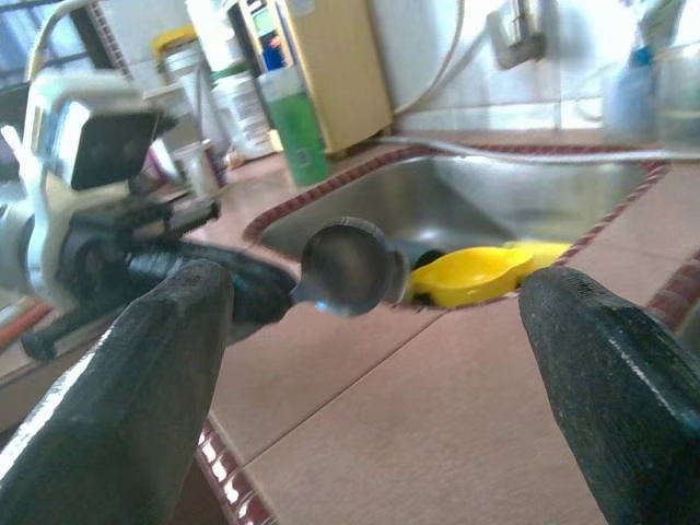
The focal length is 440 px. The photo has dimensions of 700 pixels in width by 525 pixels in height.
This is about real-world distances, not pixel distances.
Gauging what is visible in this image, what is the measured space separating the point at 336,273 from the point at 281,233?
0.47m

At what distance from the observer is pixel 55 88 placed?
170 mm

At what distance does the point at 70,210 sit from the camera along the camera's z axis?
194 millimetres

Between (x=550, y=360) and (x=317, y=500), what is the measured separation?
0.520 feet

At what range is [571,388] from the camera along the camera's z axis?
7.8cm

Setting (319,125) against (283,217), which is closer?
(283,217)

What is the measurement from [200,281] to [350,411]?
182 mm

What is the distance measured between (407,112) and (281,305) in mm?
697

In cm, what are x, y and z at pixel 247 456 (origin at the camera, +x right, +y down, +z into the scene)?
(-5.6, 11.1, 23.8)

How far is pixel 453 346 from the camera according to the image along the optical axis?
26.9cm

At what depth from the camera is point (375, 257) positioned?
155mm

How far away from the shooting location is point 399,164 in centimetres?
71.3

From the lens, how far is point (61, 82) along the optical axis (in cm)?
17.2

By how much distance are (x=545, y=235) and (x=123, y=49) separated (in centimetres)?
106.8

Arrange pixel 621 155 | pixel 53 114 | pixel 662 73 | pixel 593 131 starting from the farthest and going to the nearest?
pixel 593 131 > pixel 621 155 > pixel 662 73 > pixel 53 114

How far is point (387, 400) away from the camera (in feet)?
0.80

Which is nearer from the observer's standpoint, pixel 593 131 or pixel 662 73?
pixel 662 73

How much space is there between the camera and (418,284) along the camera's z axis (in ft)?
1.70

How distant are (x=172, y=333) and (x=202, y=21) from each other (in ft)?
3.27

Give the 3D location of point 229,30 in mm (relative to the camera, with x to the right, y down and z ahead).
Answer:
(-248, -457, 891)

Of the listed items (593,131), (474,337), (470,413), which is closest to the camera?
(470,413)

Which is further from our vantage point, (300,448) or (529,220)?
(529,220)

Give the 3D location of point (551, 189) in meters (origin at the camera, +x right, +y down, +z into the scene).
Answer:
(0.250, -0.080, 0.542)
